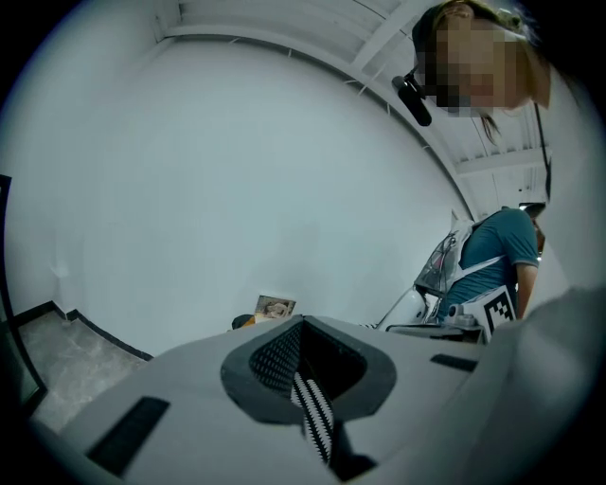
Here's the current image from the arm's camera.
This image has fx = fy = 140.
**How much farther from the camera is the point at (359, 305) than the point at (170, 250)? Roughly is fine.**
roughly 380mm

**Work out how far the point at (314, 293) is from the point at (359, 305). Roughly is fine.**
roughly 399mm

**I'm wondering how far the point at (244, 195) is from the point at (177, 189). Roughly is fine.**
roughly 384mm

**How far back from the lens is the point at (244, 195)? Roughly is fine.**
roughly 727mm

